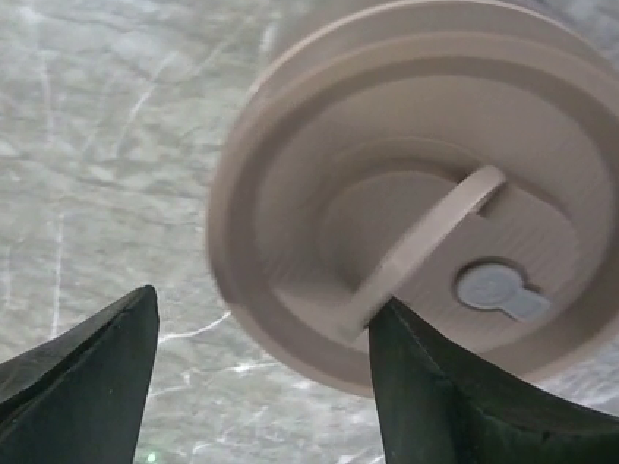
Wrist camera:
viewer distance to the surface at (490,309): 158 mm.
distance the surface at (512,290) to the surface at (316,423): 177 mm.
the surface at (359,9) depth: 137 mm.
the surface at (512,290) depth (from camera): 152 mm.
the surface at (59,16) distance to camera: 180 mm.
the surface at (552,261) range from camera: 147 mm.
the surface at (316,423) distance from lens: 300 mm.
